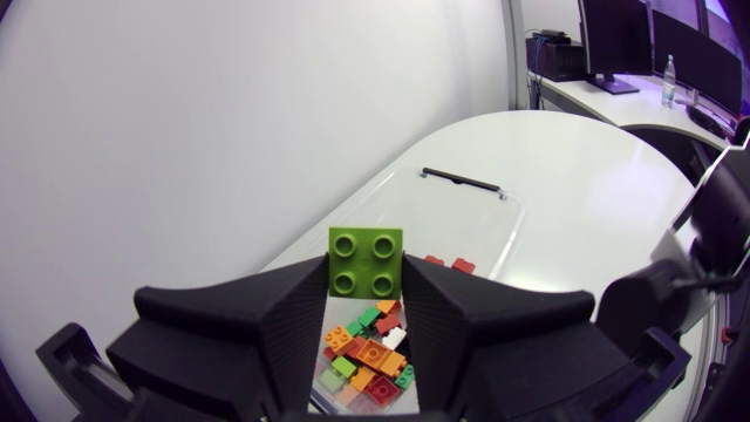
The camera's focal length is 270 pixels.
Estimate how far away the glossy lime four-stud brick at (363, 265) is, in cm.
11.8
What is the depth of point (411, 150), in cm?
75.4
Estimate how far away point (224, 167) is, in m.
0.42
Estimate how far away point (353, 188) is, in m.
0.67
